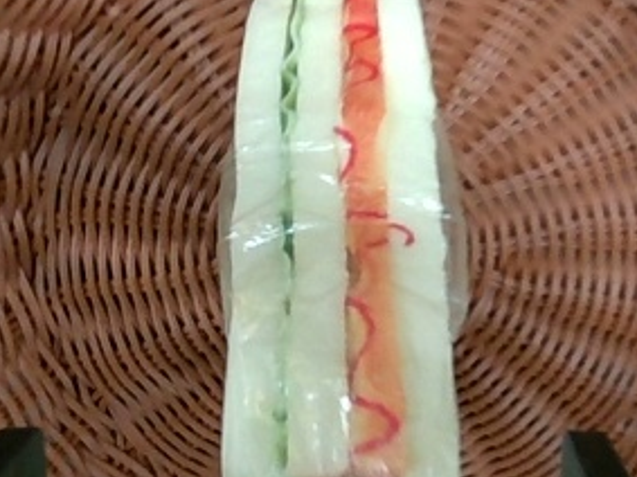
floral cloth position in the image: no floral cloth in this image
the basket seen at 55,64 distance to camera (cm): 27
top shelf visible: no
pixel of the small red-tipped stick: no small red-tipped stick in view
